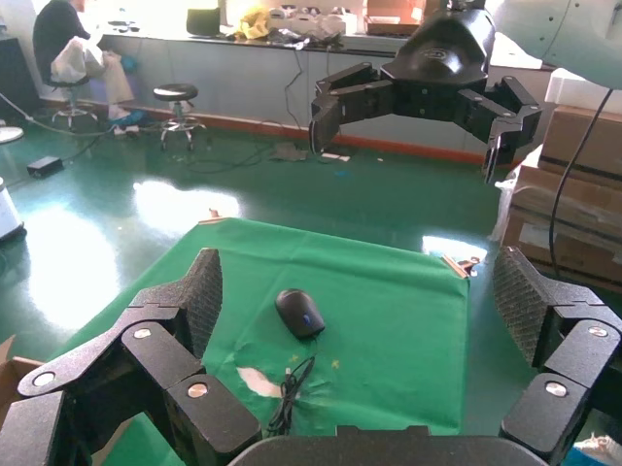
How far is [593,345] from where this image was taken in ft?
0.316

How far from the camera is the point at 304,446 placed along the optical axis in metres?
0.073

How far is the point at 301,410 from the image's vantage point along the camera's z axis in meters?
0.580

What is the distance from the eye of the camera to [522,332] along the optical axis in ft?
0.425

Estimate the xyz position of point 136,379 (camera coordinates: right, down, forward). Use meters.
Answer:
(-0.042, 0.036, 0.105)

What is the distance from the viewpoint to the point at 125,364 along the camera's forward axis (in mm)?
105

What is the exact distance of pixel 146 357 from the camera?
0.323 ft

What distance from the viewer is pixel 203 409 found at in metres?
0.084

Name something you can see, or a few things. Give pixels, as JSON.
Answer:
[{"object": "small black oval mouse", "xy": [298, 314]}]

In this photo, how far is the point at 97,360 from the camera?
0.102m
